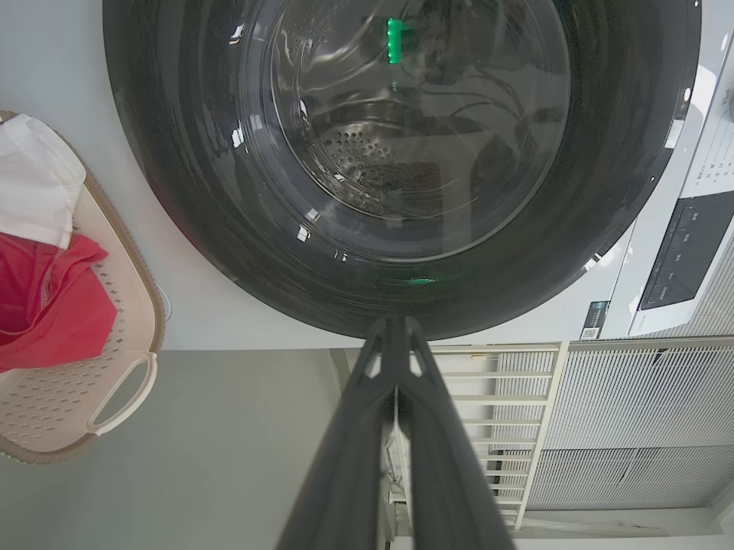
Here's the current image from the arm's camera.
depth from camera for the door at [211, 229]
Report lengths in millimetres. Tell me briefly.
419 millimeters.

Is the white railing at [517, 398] nearer to the camera than pixel [384, 105], or the other way round? Answer in a sentence.
Pixel [384, 105] is in front.

Pixel [415, 294] and pixel [216, 141]: which of them is farther from the lens? Answer in a sentence.
Pixel [415, 294] lies farther out.

Does the gap between the lens and pixel [177, 486] exceed 400 millimeters?
Yes.

pixel [73, 101] vs pixel [592, 298], which is further away
Answer in a sentence.
My answer is pixel [592, 298].

